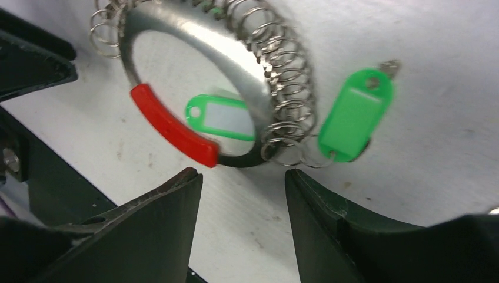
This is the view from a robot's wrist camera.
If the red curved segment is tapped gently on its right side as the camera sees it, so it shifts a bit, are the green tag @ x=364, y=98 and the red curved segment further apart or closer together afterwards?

further apart

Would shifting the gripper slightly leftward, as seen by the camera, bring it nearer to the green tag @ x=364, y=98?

no

